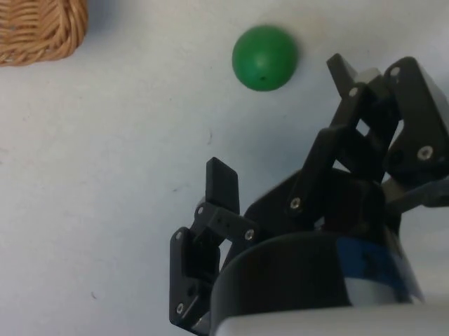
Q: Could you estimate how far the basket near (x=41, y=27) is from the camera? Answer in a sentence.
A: Seen from the camera, the basket near (x=41, y=27) lies at a depth of 252 millimeters.
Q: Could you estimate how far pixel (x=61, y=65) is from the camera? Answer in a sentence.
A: Seen from the camera, pixel (x=61, y=65) lies at a depth of 325 millimeters.
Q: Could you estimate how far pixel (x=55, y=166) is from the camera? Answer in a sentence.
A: Seen from the camera, pixel (x=55, y=166) lies at a depth of 397 millimeters.
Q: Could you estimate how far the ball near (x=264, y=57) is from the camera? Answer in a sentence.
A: Seen from the camera, the ball near (x=264, y=57) lies at a depth of 276 millimeters.
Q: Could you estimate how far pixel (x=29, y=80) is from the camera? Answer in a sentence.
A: Seen from the camera, pixel (x=29, y=80) lies at a depth of 335 millimeters.
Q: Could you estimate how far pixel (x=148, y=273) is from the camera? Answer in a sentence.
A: Seen from the camera, pixel (x=148, y=273) lies at a depth of 510 millimeters.
